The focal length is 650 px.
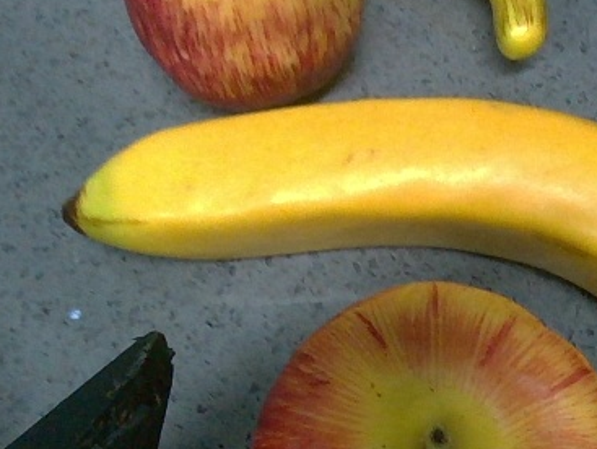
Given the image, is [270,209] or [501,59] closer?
[270,209]

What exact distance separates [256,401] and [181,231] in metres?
0.05

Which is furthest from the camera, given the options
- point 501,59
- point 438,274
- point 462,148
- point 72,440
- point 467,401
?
point 501,59

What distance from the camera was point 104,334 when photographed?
18.0cm

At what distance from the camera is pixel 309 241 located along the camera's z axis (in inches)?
6.67

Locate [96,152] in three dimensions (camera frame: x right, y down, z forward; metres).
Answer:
(-0.062, -0.023, 0.209)

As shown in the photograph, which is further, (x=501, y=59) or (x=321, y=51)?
(x=501, y=59)

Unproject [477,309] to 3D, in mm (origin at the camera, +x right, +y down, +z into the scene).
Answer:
(30, 14, 106)

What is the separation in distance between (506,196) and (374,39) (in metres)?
0.09

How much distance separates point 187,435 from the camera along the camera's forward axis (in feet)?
0.54

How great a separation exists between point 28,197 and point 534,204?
0.15 metres

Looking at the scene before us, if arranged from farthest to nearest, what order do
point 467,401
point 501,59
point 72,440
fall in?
point 501,59, point 467,401, point 72,440

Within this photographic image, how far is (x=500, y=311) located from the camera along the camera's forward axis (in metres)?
0.11

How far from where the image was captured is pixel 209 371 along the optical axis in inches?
6.77

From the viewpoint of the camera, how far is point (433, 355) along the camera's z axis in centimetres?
10.3

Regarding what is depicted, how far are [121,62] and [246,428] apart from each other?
5.12 inches

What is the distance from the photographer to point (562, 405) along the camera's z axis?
9.7 centimetres

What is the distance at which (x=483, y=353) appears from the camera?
10.2cm

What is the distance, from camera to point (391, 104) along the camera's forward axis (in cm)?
15.9

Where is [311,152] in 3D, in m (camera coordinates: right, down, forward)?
(0.003, -0.018, 0.158)

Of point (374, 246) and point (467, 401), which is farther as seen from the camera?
point (374, 246)

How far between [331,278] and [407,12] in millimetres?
103
